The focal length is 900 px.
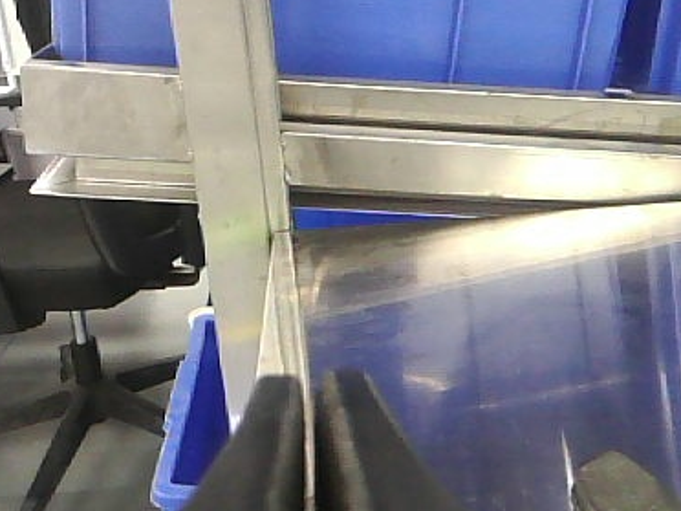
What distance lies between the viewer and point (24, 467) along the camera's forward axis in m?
1.762

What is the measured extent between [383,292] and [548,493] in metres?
0.201

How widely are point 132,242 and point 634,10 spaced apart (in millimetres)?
855

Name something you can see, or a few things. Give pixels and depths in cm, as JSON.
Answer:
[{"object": "office chair", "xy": [17, 259], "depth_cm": 137.4}]

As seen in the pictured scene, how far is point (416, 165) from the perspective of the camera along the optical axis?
0.652 m

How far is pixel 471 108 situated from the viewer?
67.4cm

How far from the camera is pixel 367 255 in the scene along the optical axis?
1.981 ft

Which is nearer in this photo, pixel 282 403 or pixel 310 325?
pixel 282 403

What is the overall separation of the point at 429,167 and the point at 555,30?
0.499 ft

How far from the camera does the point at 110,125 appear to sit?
67.2cm

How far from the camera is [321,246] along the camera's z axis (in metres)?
0.626

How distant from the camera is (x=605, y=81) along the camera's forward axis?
27.80 inches

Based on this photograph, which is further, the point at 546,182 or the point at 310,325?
the point at 546,182

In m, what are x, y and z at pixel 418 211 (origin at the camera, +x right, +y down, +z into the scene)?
(0.058, -0.033, 0.674)

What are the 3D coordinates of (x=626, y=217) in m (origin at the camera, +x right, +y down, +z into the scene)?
(0.199, -0.027, 0.635)

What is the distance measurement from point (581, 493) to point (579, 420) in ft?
0.178

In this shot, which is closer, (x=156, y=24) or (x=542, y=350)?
(x=542, y=350)

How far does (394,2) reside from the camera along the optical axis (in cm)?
68.4
